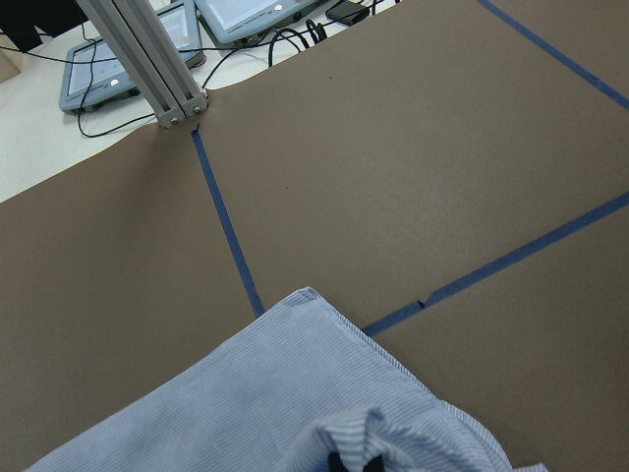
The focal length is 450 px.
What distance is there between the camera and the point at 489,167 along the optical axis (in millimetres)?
431

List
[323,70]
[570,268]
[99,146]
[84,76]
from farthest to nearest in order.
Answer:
[84,76] > [99,146] > [323,70] > [570,268]

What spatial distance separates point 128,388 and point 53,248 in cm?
22.6

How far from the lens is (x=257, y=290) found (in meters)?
0.424

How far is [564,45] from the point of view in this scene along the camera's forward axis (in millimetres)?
492

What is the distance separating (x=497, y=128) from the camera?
1.491ft

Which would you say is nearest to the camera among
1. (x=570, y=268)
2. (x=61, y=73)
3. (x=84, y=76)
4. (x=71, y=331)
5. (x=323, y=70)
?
(x=570, y=268)

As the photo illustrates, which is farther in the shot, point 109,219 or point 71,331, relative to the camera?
point 109,219

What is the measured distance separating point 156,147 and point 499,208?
41.8 cm

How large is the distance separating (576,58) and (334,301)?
36.5 cm

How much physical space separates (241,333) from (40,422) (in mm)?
201

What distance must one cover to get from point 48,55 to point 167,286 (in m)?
0.911

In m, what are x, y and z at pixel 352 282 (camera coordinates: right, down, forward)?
(0.032, 0.043, 0.402)

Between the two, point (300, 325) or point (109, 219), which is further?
point (109, 219)

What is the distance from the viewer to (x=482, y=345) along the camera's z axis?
342mm

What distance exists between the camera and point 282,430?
34.3 centimetres

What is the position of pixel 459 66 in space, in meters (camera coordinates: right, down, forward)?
(0.164, -0.192, 0.518)

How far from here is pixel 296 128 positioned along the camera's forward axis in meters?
0.535

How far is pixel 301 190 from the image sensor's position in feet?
1.572

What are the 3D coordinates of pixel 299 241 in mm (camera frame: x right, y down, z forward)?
(-16, 7, 442)

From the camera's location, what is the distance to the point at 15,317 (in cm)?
48.7

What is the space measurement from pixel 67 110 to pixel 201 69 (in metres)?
0.283

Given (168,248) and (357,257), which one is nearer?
(357,257)
